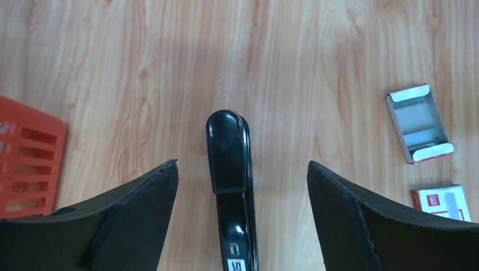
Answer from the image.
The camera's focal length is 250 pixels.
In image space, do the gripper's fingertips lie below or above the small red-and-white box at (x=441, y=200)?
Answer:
Above.
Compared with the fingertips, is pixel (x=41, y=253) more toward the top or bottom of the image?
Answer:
Bottom.
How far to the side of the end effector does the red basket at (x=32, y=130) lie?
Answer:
Left 0.176 metres.
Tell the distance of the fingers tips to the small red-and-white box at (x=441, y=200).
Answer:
0.192 metres.
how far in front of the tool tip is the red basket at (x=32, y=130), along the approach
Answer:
0.051 metres.
